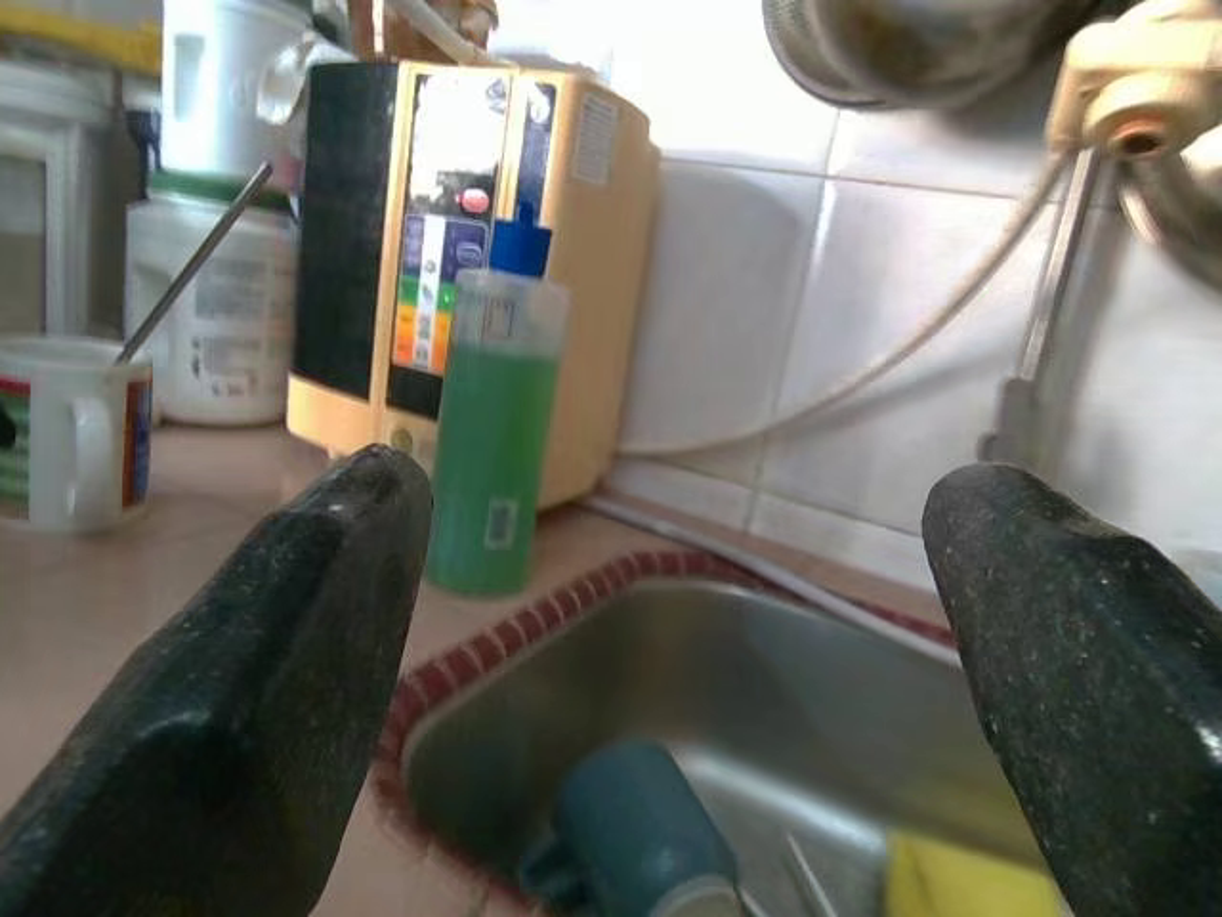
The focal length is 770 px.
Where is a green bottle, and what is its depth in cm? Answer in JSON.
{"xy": [493, 430], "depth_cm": 39.4}
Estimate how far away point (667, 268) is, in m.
0.611
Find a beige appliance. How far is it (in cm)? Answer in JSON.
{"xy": [596, 239], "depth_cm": 49.8}
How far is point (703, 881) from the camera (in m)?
0.381
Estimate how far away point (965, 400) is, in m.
0.525
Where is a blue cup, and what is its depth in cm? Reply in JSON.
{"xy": [640, 833], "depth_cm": 39.9}
